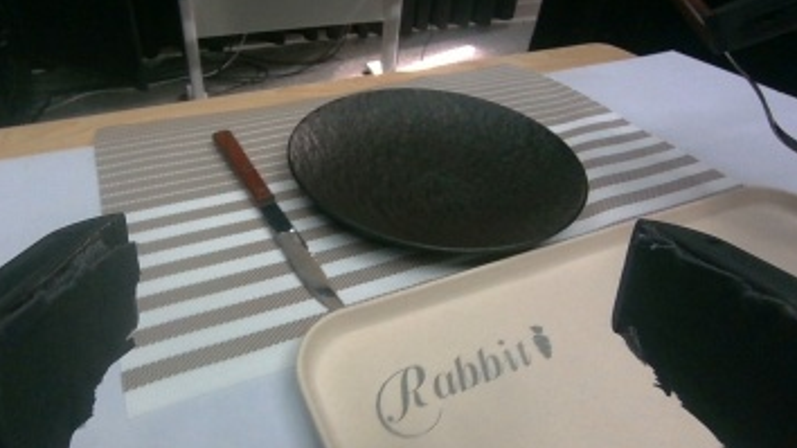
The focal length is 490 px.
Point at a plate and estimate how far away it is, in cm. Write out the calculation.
Location: (442, 174)
Opposite edges: (288, 145), (586, 195)
Apparent size = √((586 − 288)² + (195 − 145)²) = 302 px
Actual size ≈ 20.2 cm
Depth = focal length × actual size / apparent size = 490 × 20.2 / 302 = 32.8 cm
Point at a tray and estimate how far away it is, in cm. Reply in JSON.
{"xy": [568, 422], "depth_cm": 21.6}
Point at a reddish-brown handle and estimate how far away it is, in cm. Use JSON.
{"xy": [228, 142], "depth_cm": 38.1}
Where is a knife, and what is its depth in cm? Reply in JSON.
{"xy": [291, 242], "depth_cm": 30.0}
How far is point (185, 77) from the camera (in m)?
1.985
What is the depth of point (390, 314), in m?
0.256
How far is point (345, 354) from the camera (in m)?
0.239
